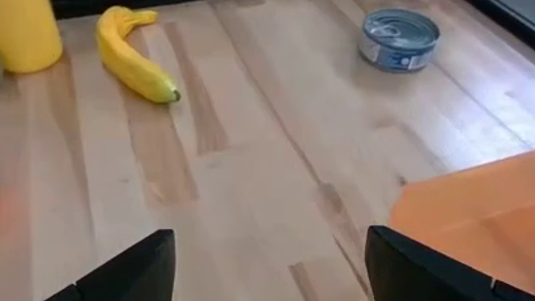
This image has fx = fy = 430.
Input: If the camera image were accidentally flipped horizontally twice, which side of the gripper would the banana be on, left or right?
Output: Left.
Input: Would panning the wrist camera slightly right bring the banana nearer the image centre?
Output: No.
